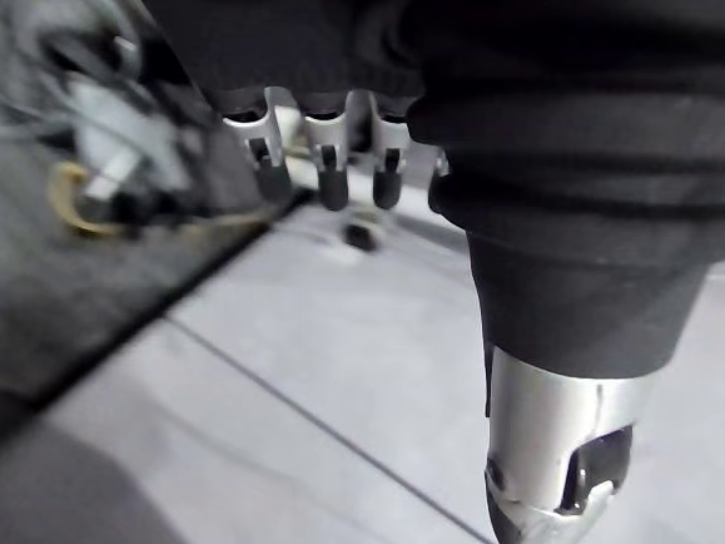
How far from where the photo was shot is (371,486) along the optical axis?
20.07 inches

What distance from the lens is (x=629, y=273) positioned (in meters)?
0.067

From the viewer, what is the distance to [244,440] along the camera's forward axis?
56.6 centimetres

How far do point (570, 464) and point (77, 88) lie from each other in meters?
0.730

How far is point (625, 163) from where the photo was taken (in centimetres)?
5.6

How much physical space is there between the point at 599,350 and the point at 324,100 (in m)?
0.121

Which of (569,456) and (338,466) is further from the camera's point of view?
(338,466)

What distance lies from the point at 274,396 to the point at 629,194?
62.0cm

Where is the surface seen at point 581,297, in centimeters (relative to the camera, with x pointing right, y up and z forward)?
(4.2, -0.5, 7.2)

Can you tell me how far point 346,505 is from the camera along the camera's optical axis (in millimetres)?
497

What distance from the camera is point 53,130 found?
58.5 cm

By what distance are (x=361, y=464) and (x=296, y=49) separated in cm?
54.8

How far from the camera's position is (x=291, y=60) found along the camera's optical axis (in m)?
0.090

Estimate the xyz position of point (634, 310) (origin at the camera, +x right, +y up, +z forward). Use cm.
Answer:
(5.1, -0.7, 7.2)

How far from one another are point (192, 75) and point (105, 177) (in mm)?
638

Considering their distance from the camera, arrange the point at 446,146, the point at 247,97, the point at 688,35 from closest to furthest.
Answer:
1. the point at 688,35
2. the point at 446,146
3. the point at 247,97

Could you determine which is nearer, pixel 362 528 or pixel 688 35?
pixel 688 35

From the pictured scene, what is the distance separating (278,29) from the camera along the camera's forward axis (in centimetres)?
8.1

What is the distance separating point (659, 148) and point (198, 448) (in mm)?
646

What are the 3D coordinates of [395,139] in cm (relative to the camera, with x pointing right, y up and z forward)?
(1.4, 5.7, 16.5)

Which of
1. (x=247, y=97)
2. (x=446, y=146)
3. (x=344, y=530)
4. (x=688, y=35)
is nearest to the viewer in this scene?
(x=688, y=35)

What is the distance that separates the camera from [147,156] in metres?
0.630
